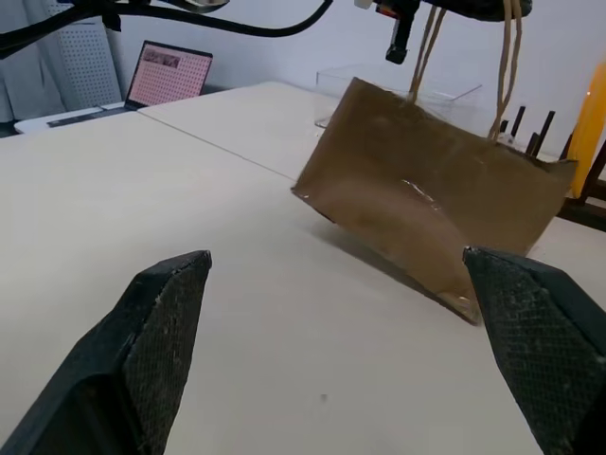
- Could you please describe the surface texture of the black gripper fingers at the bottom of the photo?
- The gripper fingers have a fine, mesh-like texture on their inner surfaces.
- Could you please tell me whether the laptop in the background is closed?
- No, it is open.
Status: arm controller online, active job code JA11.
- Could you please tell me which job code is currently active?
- The active job code is JA11.
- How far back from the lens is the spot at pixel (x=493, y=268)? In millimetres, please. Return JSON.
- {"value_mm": 88}
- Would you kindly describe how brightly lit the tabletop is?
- Fairly evenly lit, without harsh glare.
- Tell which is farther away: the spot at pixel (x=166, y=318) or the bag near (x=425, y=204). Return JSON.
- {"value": "bag near (x=425, y=204)"}
